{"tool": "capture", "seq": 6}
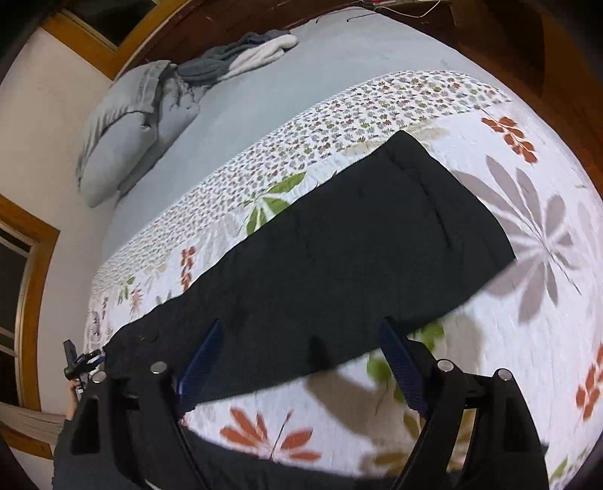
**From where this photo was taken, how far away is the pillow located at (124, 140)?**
26.3 inches

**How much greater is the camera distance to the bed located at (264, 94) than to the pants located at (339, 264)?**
11.8 inches

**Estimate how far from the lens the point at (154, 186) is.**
29.0 inches

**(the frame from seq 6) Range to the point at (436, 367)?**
2.6 inches

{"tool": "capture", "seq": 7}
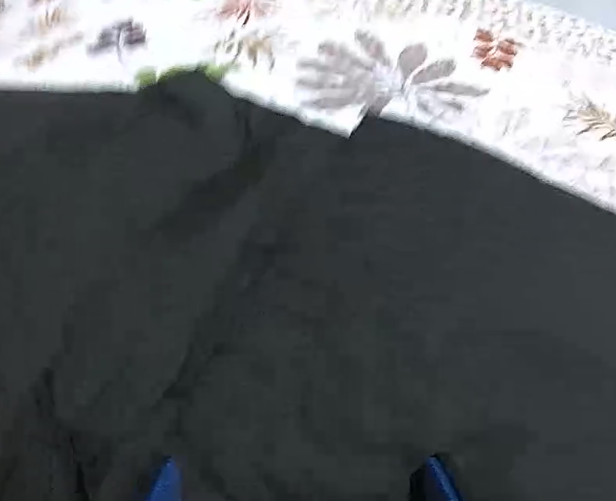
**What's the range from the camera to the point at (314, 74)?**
16.0 inches

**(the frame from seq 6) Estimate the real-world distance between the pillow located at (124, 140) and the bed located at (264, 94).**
25.4 inches

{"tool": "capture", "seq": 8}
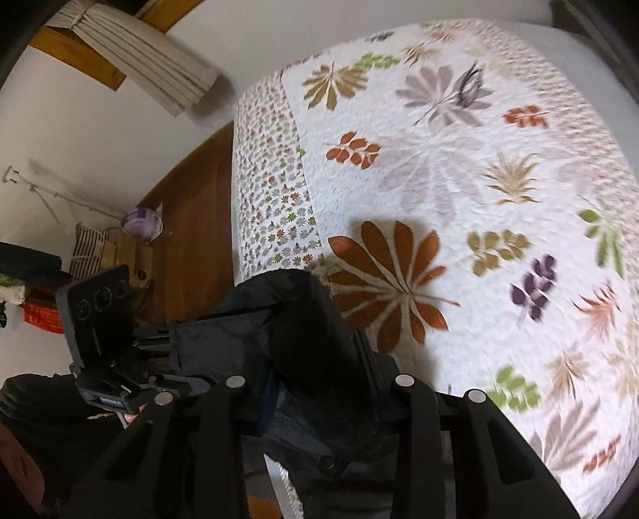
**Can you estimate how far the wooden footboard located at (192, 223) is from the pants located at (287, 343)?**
55.9 inches

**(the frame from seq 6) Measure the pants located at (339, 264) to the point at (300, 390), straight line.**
5.7 inches

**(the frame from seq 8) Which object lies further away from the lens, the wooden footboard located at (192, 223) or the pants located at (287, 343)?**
the wooden footboard

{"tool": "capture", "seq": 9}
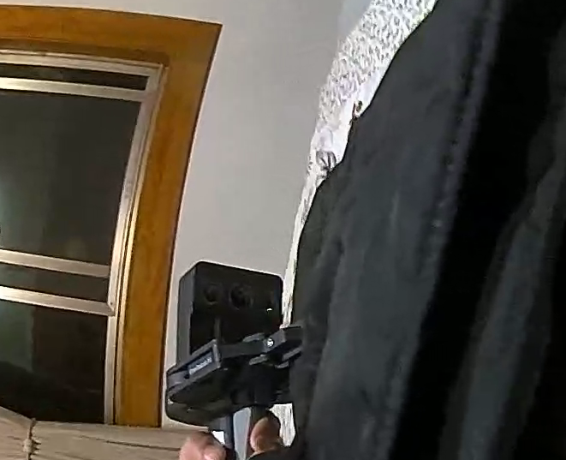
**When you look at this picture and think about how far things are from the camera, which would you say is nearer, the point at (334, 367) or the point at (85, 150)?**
the point at (334, 367)

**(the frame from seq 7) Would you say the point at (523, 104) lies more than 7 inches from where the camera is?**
yes

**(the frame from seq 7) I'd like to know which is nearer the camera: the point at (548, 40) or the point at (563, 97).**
the point at (563, 97)

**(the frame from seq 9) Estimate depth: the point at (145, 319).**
64.2 inches

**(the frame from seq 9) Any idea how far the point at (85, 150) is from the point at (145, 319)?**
23.9 inches

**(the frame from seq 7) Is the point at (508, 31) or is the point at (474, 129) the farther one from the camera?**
the point at (508, 31)

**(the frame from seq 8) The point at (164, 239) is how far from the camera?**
55.1 inches

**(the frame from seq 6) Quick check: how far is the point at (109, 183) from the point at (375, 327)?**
49.9 inches

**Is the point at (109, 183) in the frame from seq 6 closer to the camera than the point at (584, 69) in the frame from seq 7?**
no

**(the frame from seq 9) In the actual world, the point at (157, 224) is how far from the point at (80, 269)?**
12.8 inches

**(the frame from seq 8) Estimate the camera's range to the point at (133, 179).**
47.2 inches

